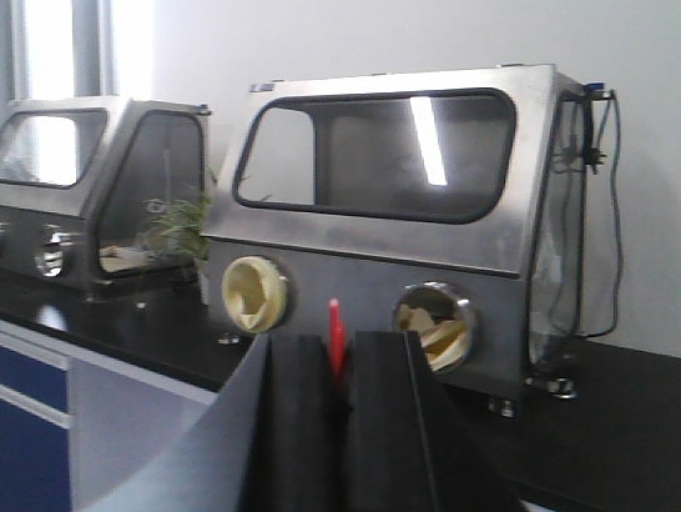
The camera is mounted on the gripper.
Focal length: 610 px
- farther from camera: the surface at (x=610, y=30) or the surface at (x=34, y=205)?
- the surface at (x=34, y=205)
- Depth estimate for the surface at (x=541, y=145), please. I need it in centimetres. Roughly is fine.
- 98 centimeters
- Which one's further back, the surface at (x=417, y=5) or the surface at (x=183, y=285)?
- the surface at (x=183, y=285)
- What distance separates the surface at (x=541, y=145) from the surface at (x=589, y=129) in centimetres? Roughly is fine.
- 29 centimeters
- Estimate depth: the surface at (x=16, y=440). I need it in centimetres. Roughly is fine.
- 164 centimeters
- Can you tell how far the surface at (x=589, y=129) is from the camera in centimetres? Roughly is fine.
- 121 centimeters
